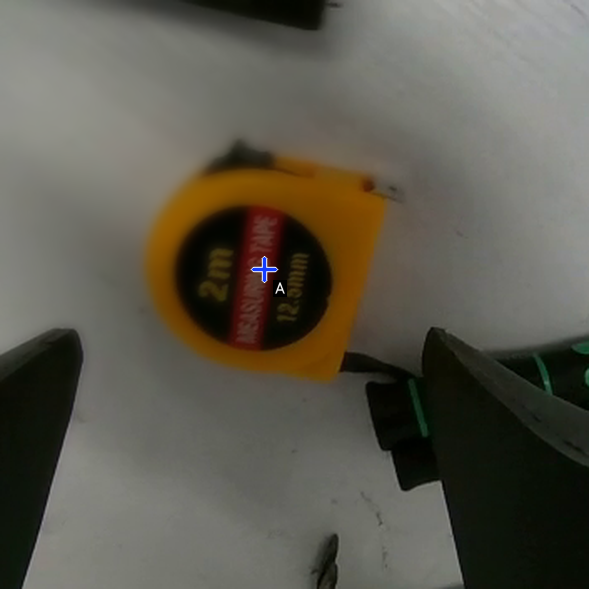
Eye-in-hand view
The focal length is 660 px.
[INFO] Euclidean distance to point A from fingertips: 2.2 cm
